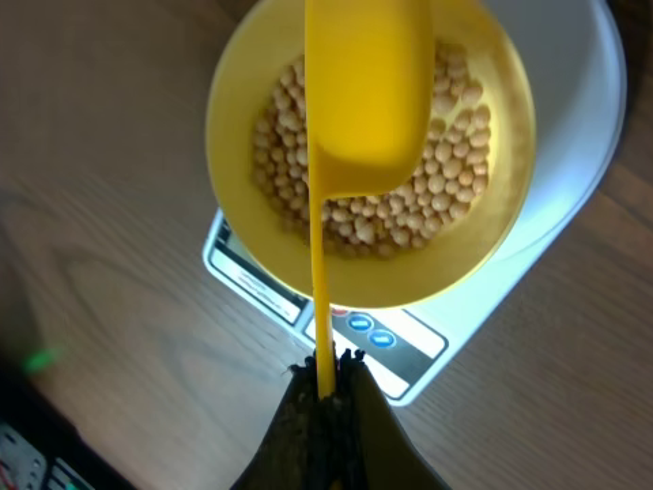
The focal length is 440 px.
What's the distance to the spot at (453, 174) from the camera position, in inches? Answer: Measured from the camera, the spot at (453, 174) is 7.0 inches away.
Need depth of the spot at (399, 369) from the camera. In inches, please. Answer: The spot at (399, 369) sits 9.6 inches from the camera.
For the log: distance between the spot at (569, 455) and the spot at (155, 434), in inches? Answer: The spot at (569, 455) and the spot at (155, 434) sit about 11.8 inches from each other.
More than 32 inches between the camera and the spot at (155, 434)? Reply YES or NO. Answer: NO
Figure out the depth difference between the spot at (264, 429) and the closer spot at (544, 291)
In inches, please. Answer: Along the optical axis, the spot at (264, 429) is offset behind the spot at (544, 291) by 3.6 inches.
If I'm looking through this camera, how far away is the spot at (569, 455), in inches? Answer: The camera depth at the spot at (569, 455) is 9.4 inches.
